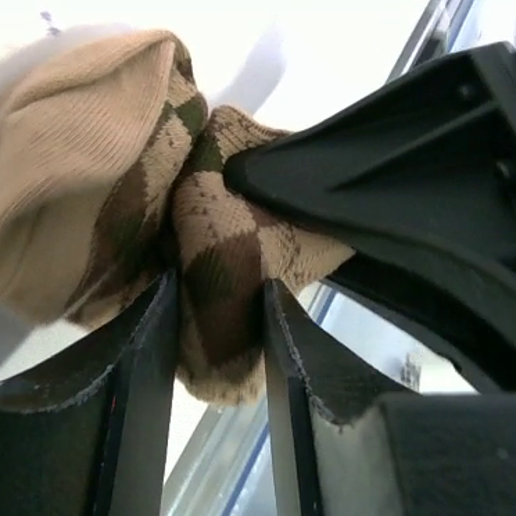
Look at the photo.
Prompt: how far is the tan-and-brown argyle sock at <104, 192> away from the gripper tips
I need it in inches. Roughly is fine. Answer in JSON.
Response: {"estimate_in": 2}

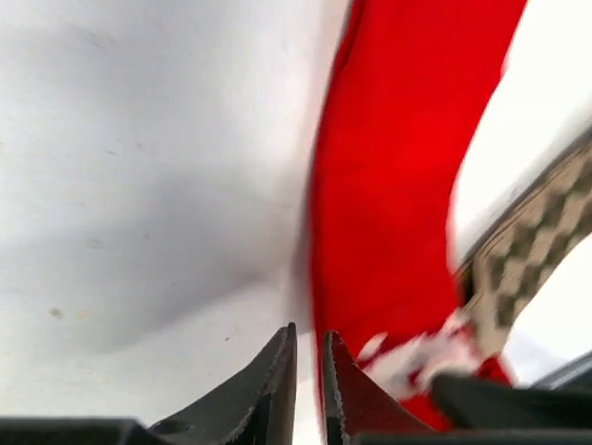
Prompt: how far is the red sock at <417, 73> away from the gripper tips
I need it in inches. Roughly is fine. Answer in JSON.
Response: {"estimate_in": 4}

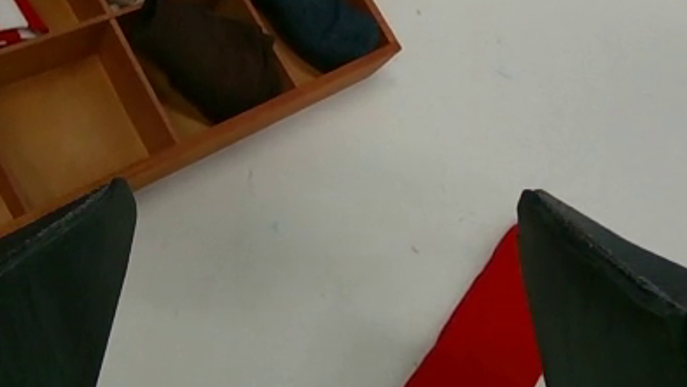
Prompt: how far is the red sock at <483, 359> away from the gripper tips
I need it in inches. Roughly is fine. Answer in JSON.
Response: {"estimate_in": 14}

